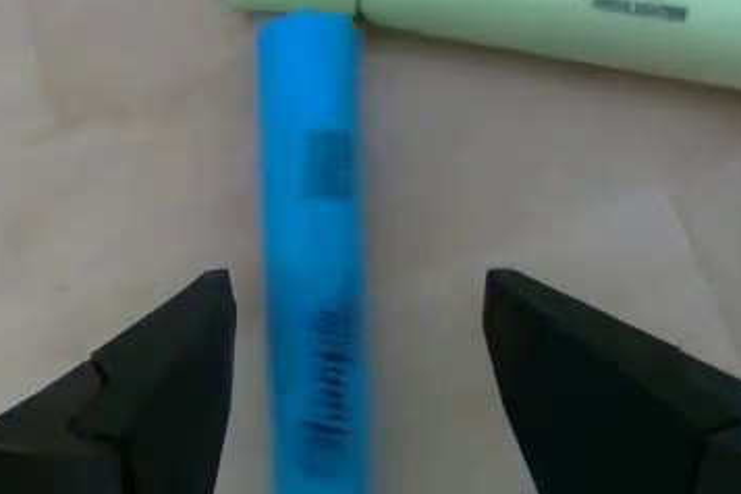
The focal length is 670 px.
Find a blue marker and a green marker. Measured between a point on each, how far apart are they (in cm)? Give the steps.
Blue marker: pixel (308, 212), depth ~ 11.0 cm
Green marker: pixel (578, 1), depth ~ 11.0 cm
Offset across the image ~ 5.6 cm
Depth offset = 11.0 - 11.0 = 0.0 cm
Total distance = sqrt(offset across the image**2 + depth offset**2) = sqrt(5.6**2 + 0.0**2) = 5.6 cm
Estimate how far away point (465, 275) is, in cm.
12.3
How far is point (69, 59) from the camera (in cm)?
13.5
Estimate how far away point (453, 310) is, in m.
0.12
